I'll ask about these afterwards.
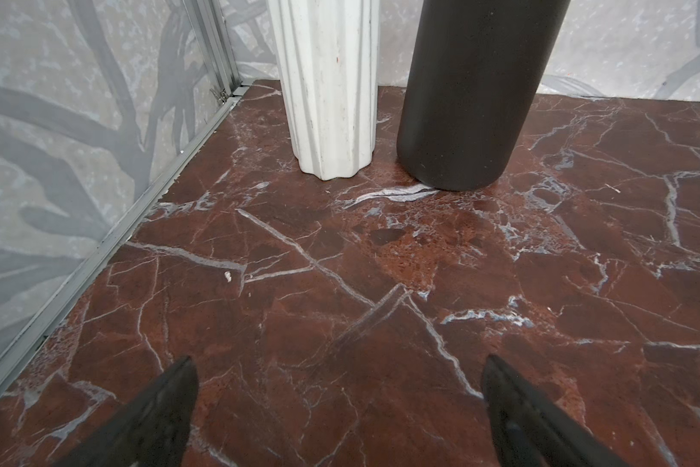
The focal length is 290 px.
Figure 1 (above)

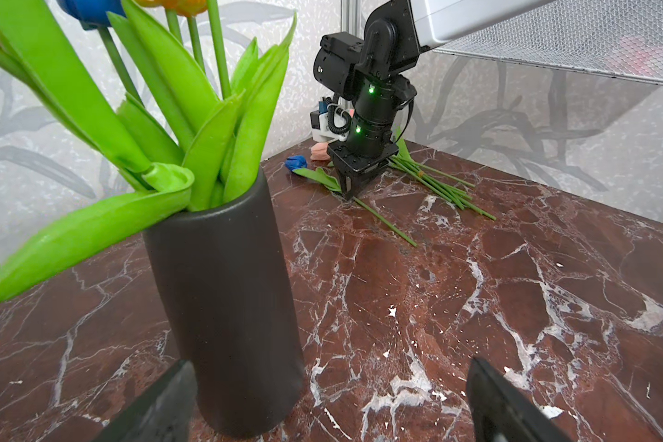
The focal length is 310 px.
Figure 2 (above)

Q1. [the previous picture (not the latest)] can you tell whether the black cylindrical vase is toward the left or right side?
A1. right

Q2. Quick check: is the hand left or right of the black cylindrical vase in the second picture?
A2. right

